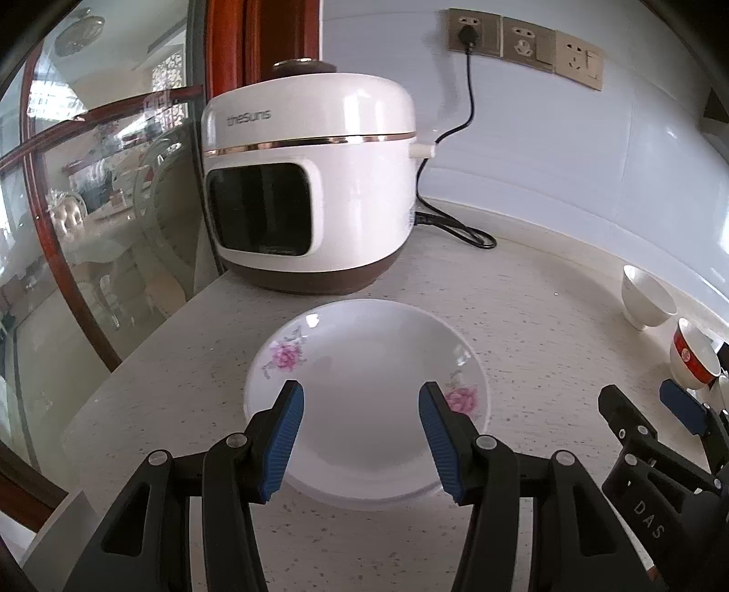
Taking depth into account, what's the distance between the white rice cooker at (x=315, y=182) and the spot at pixel (x=337, y=437)? Give it in inches. Number only.
7.1
Which one's nearer, the spot at pixel (x=467, y=193) or the white rice cooker at (x=315, y=182)?
white rice cooker at (x=315, y=182)
Checking: how far is the spot at pixel (x=337, y=437) from my camera right now? Give it in inches. Number only.
6.6
Please compute the straight-line distance between the spot at pixel (x=487, y=480) and the spot at pixel (x=574, y=476). Give it in inches. Number only.
1.1
From the spot at pixel (x=460, y=319), how far is the spot at pixel (x=286, y=144)? Give it in inches. Number only.
8.6
what's the gap in depth from the spot at pixel (x=487, y=480) to the spot at pixel (x=286, y=144)
Give it in inches. Number only.
4.8
